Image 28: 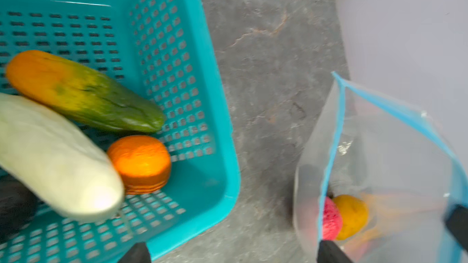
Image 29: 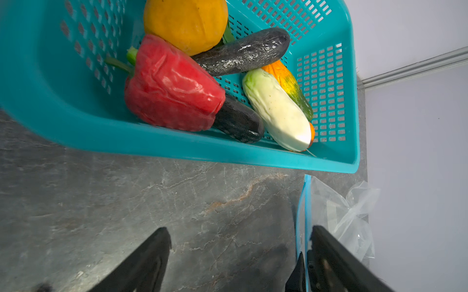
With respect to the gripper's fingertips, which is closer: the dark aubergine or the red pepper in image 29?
the red pepper
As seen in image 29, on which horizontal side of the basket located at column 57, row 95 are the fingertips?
right
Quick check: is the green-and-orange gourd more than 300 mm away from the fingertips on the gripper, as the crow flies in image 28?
no
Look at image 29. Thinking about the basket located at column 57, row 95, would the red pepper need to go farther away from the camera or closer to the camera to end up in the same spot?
closer
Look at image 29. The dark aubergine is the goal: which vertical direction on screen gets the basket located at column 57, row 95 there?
up
